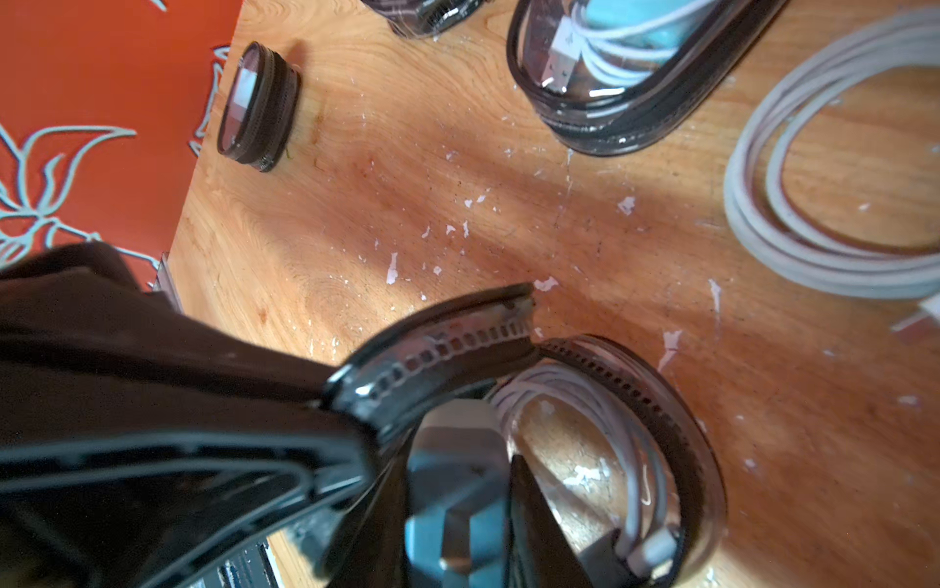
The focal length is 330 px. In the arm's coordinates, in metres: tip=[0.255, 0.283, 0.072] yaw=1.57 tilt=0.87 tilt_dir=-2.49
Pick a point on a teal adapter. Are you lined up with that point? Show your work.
Teal adapter: pixel (458, 458)
Spot straight below the gripper: (542, 435)
Error right in the image ~ 0.009 m (measured parallel to the ground, though from here the point appears left of the landing spot)
Error up in the image ~ 0.008 m (measured parallel to the ground, though from here the point appears below the landing spot)
Image right, in the arm's axes = (cos(yaw), sin(yaw)) = (cos(1.57), sin(1.57)) = (0.001, 1.000)
Image up, in the arm's axes = (-sin(yaw), cos(yaw)) = (-1.000, 0.001)
Move = error right * image right + error up * image up = 0.009 * (0.001, 1.000) + 0.008 * (-1.000, 0.001) = (-0.008, 0.009) m
New position = tip + move = (0.255, 0.283) + (-0.008, 0.009) = (0.247, 0.292) m
Distance to move = sqrt((-0.008)**2 + 0.009**2) = 0.012 m
Lined up (within 0.02 m)? 0.012 < 0.02, so yes
